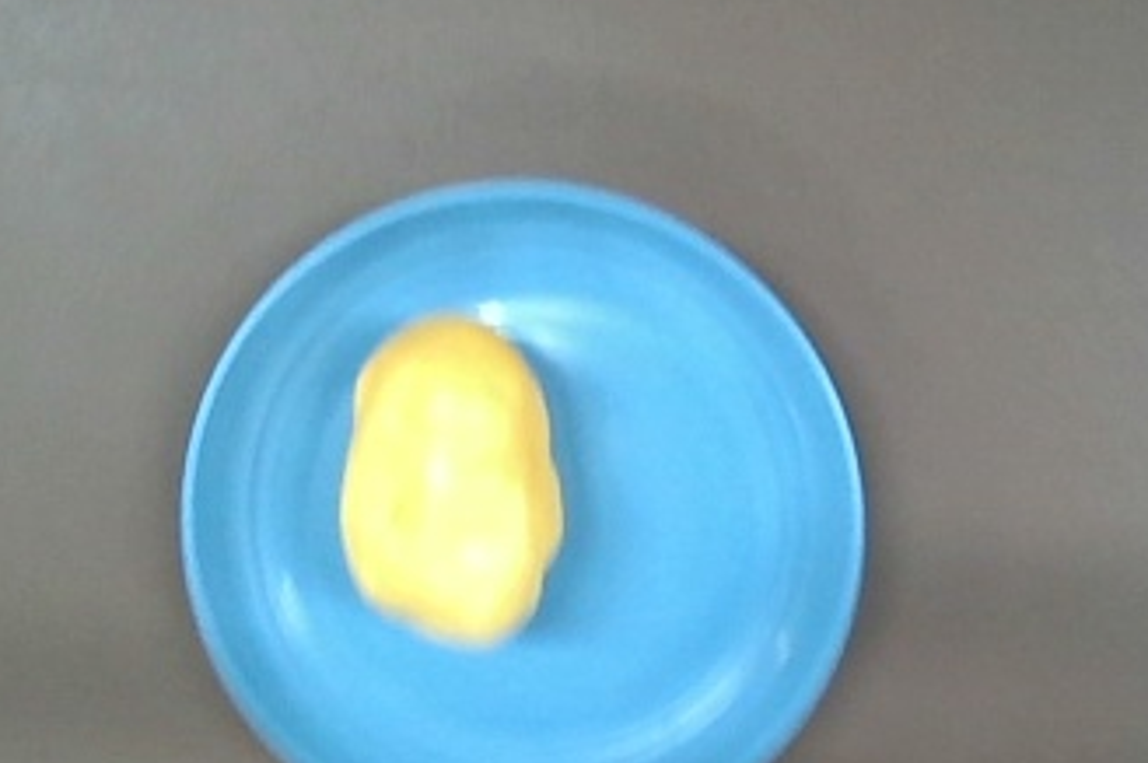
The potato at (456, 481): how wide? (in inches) 2 inches
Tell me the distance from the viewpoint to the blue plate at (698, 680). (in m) 0.42 metres
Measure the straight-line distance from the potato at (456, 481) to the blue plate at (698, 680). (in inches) 4 inches
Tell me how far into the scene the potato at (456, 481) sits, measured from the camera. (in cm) 37 centimetres
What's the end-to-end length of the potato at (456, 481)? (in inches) 4 inches
